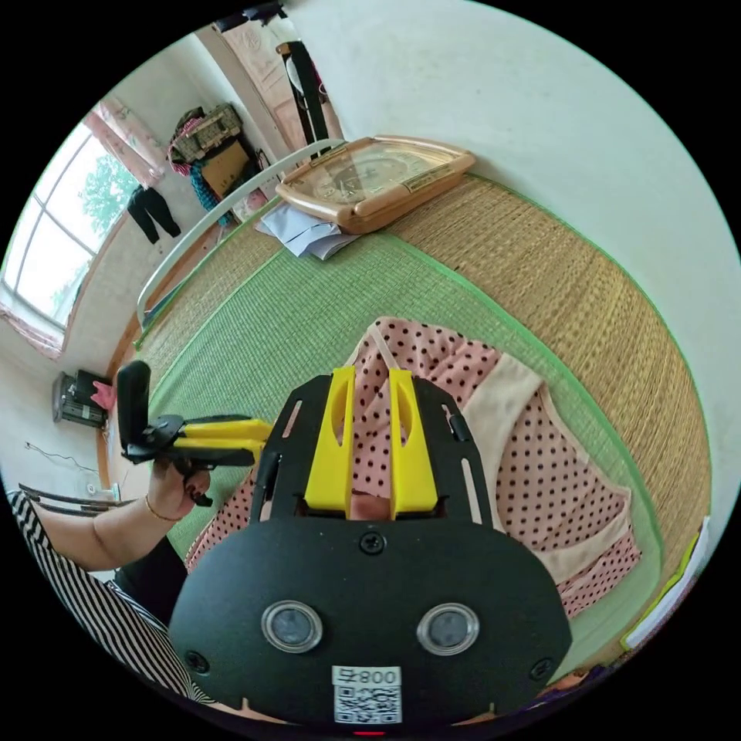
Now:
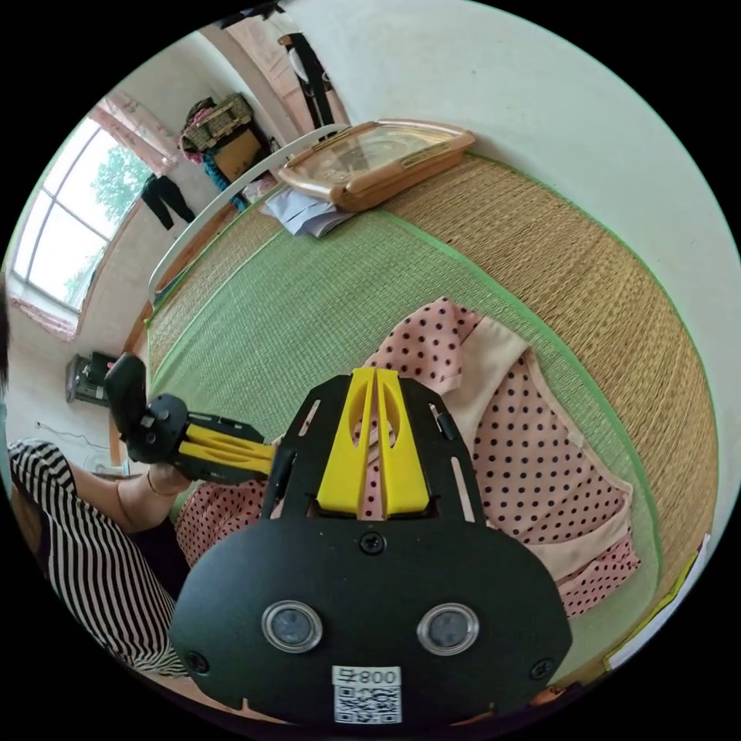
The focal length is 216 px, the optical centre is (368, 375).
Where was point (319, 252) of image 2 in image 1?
[325, 276]
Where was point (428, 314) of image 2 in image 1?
moved
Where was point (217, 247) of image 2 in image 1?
[209, 266]
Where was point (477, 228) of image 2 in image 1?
[482, 254]
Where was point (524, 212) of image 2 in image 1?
[524, 236]
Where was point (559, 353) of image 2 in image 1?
[561, 376]
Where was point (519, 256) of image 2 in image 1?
[522, 283]
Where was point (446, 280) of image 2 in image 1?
[457, 309]
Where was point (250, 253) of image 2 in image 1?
[247, 274]
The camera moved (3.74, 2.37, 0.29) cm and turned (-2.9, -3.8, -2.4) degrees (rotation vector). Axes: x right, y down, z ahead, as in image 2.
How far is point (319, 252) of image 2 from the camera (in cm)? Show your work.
Match in image 1: (325, 276)
Lens distortion: too large to triangulate
Depth ≈ 31.2 cm
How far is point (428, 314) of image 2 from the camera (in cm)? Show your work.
Match in image 1: it moved, so can't triangulate
Depth ≈ 20.3 cm
